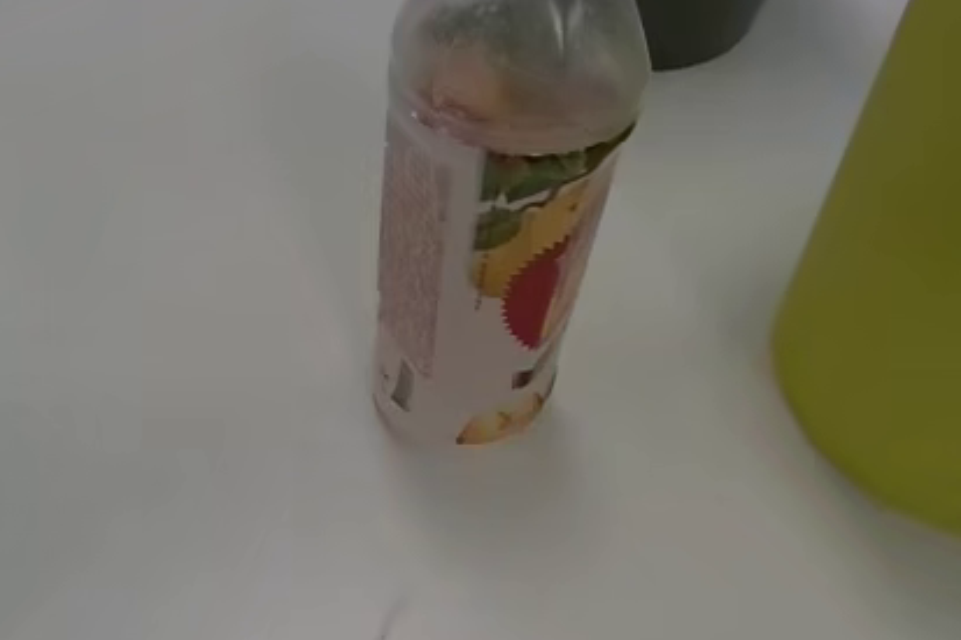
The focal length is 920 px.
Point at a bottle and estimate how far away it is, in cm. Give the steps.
Position in the image: (513, 84)
Edge pixels: (390, 95), (636, 109)
Apparent size = sqrt((636 - 390)^2 + (109 - 95)^2) = 246 px
Real size: about 6.2 cm
Depth = focal length * real size / apparent size = 920 * 6.2 / 246 = 23.2 cm
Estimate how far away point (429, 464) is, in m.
0.336
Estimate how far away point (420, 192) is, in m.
0.248
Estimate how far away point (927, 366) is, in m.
0.291
